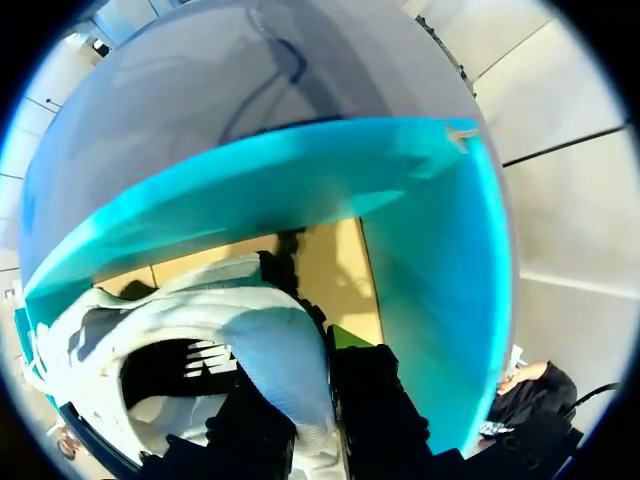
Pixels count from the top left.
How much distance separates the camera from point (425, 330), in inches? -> 3.8 in.
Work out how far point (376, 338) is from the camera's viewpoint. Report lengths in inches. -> 7.2 in.
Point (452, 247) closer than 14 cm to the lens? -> Yes.
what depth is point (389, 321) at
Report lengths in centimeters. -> 15.8 cm.
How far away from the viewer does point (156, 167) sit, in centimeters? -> 17.0 cm.
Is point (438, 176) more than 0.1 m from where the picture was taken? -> No.
